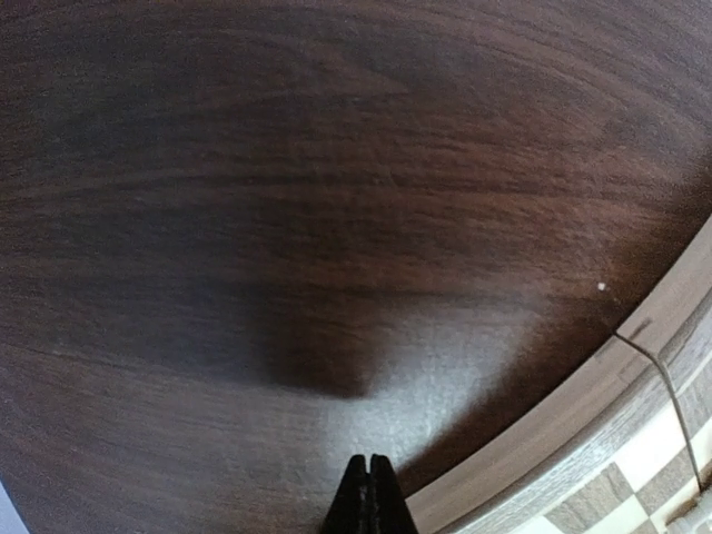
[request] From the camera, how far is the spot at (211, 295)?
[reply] 10.2 cm
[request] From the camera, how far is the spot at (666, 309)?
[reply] 9.6 cm
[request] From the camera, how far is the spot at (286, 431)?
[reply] 11.4 cm
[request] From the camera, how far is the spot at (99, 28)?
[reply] 8.0 cm
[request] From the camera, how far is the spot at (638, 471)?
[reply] 9.6 cm
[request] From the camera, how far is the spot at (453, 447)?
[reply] 11.9 cm
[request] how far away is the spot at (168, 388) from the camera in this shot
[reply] 10.8 cm
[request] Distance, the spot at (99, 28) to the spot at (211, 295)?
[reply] 9.6 cm
